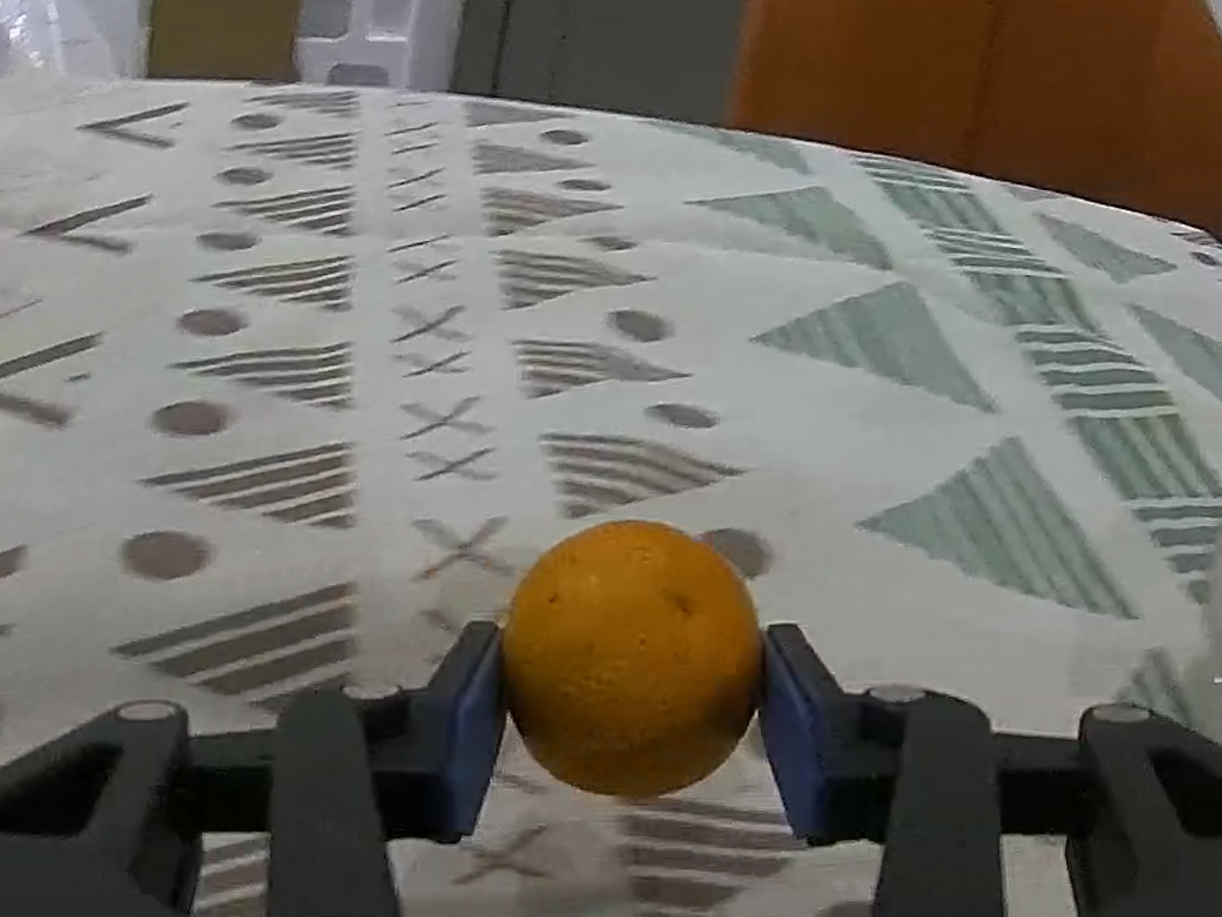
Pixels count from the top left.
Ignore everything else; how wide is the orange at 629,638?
Maybe 34 mm.
